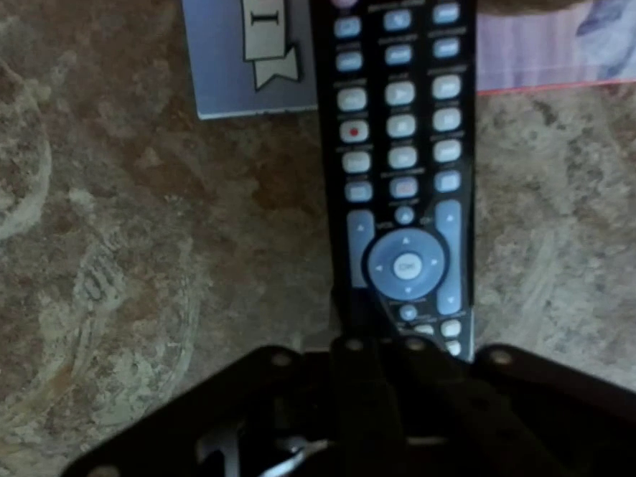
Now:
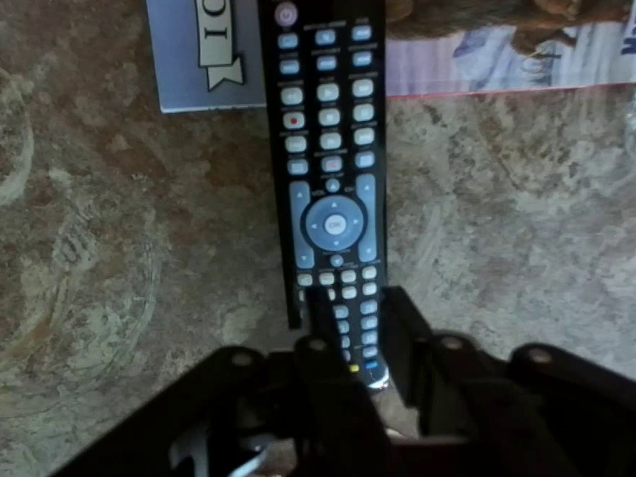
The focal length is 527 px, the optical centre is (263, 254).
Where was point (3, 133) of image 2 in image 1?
[17, 148]
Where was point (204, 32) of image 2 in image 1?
[250, 17]
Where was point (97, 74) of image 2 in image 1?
[124, 75]
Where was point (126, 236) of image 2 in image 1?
[159, 269]
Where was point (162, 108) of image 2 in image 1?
[199, 114]
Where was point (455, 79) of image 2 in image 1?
[578, 65]
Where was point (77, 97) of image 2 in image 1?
[100, 104]
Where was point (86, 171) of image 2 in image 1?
[111, 192]
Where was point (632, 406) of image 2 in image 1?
on the gripper
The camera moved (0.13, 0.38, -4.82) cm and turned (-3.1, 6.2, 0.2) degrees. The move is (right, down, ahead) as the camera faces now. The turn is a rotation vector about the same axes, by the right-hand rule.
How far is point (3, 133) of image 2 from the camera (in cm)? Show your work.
Match in image 1: (17, 148)
Lens distortion: small
Corrected for the turn = (17, 148) rotated by (3.1, -6.2, -0.2) degrees = (-61, 112)
Shift in x = -61 - 3 = -64 px
Pixels from centre = -61 - 263 = -324 px
Depth = (focal length * move right - pixels from centre * move ahead) / shift = (527 * 0.13 - (-324) * (-4.82)) / (-64) = (68.51 - 1561.68) / (-64) = -1493.17 / (-64) = 23.3 cm
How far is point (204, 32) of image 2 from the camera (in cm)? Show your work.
Match in image 1: (250, 17)
Lens distortion: small
Corrected for the turn = (250, 17) rotated by (3.1, -6.2, -0.2) degrees = (191, -20)
Shift in y = -20 - 32 = -52 px
Pixels from centre = -20 - 254 = -274 px
Depth = (focal length * move down - pixels from centre * move ahead) / shift = (527 * 0.38 - (-274) * (-4.82)) / (-52) = (200.26 - 1320.68) / (-52) = -1120.42 / (-52) = 21.5 cm
